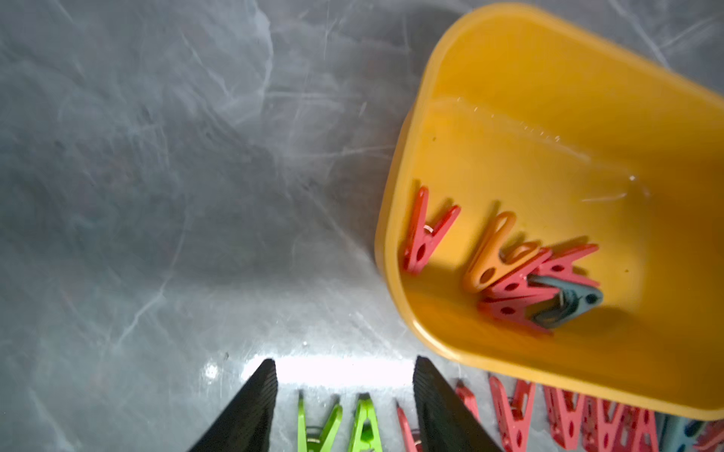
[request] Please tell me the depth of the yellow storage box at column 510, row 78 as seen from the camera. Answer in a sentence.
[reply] Measured from the camera, the yellow storage box at column 510, row 78 is 0.153 m away.
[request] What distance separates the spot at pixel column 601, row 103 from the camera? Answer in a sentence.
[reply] The camera sees the spot at pixel column 601, row 103 at a depth of 0.157 m.
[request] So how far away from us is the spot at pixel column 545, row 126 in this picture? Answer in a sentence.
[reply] The depth of the spot at pixel column 545, row 126 is 0.188 m.
